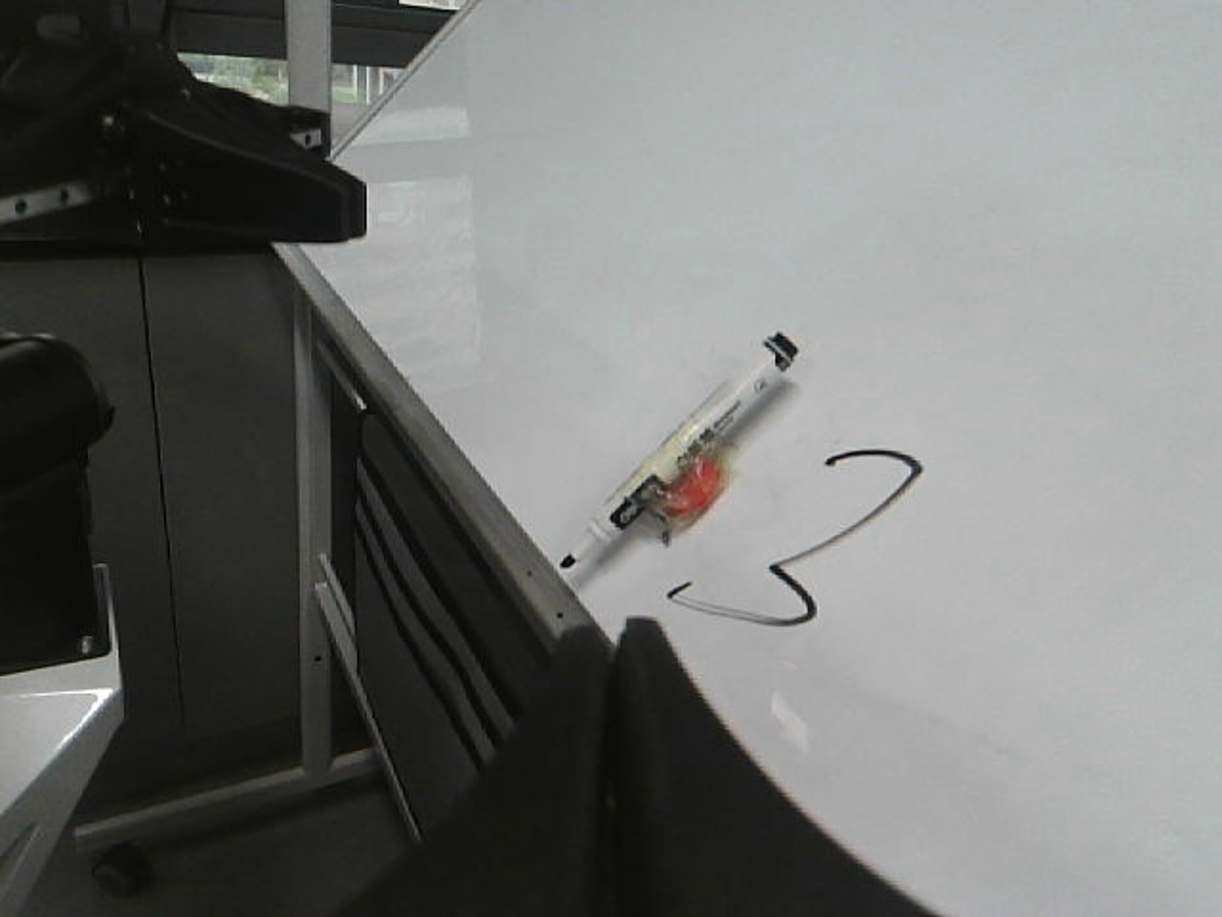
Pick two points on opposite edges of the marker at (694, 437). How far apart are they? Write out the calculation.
Actual span ~ 13.5 cm
Opposite edges: (564, 568), (790, 343)
Apparent span = sqrt((790 - 564)**2 + (568 - 343)**2) = 319 px
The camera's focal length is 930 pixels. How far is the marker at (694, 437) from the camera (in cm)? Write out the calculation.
Distance from the camera = focal length * actual span / apparent span = 930 * 13.5 / 319 = 39.4 cm
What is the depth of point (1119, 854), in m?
0.252
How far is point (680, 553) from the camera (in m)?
0.391
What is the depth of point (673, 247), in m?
0.503
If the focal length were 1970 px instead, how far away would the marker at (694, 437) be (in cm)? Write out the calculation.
Distance from the camera = focal length * actual span / apparent span = 1970 * 13.5 / 319 = 83.4 cm
